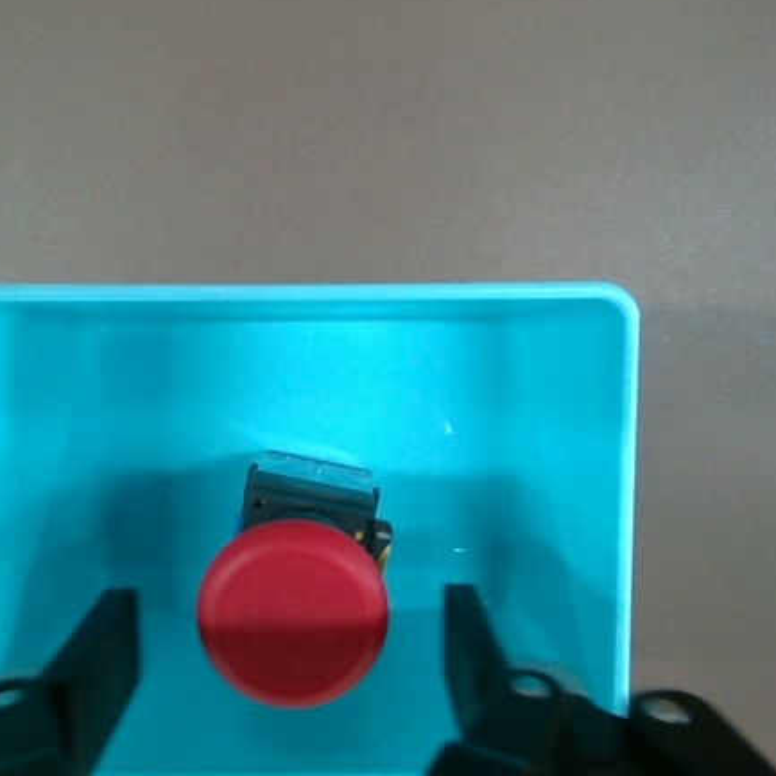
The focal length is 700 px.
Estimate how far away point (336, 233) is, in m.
0.207
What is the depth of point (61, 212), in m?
0.207
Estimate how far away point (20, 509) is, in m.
0.168
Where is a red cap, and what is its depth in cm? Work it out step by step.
Location: (291, 597)
Edge pixels: (198, 613), (388, 613)
Size in pixels = 388 - 198 = 190 px
Physical size ≈ 3.8 cm
Distance from the camera = focal length · physical size / size in pixels = 700 · 3.8 / 190 = 14.0 cm
